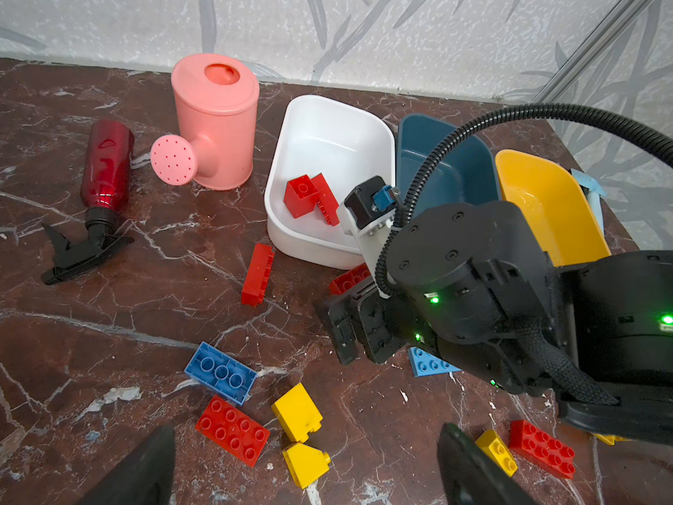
**I need to point straight at the pink watering can. How much left/right, how much up/down? Reply in plain English.**
Move 3.7 inches left and 4.2 inches up to align with the pink watering can.

**Is the red lego at pixel [224, 424] beyond where the jaws end up after a 2 inches advance along their pointing direction? Answer yes or no.**
yes

**Need the left-right offset of the red lego at pixel [224, 424] wrt the fingertips. Reply in plain English.**
It's 2.9 inches left.

**Let me know the depth of the pink watering can. Reply in plain English.**
Somewhere near 13.2 inches.

